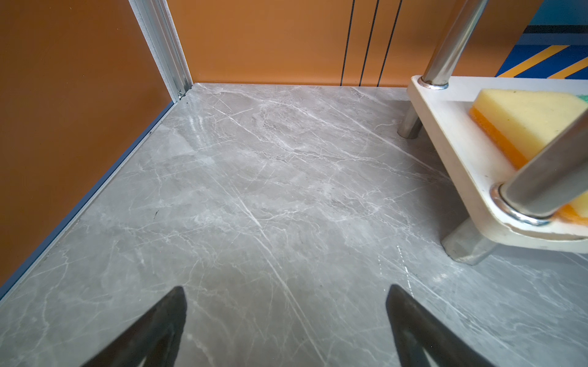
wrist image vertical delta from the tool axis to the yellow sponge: up by 5.8 centimetres
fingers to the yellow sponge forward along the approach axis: 8.7 centimetres
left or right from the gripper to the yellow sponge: right
